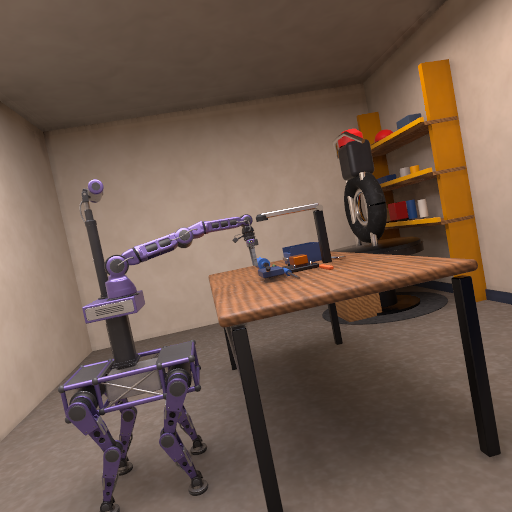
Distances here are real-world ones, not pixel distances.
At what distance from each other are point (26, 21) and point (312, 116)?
371.1 cm

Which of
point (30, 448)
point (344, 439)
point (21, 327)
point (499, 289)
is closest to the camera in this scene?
point (344, 439)

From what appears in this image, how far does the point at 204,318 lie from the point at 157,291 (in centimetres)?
74.6

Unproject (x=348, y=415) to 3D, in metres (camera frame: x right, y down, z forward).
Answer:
(0.530, 0.915, 2.249)

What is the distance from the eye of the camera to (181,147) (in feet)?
17.59

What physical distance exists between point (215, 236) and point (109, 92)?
7.143 feet

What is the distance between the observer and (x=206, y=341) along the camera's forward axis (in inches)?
180.60

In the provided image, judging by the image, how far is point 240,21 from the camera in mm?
3417

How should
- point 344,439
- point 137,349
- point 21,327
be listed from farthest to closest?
point 137,349, point 21,327, point 344,439

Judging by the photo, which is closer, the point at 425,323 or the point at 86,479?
the point at 86,479

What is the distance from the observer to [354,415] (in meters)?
2.24

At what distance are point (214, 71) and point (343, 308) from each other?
9.705ft

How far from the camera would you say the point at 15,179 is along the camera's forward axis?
400.1 centimetres

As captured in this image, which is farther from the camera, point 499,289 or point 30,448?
point 499,289

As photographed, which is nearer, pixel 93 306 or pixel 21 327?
pixel 93 306

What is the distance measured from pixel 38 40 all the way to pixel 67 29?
10.86 inches

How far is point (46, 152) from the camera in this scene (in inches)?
200.06

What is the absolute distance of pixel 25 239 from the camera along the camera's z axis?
3.95 m

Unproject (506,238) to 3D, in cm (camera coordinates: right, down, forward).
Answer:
(231.7, -16.2, 362.8)

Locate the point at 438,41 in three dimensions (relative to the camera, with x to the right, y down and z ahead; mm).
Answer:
(1854, -2179, 3985)

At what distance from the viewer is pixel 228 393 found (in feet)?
9.56

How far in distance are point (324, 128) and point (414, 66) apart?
4.827ft

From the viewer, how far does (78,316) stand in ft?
16.46
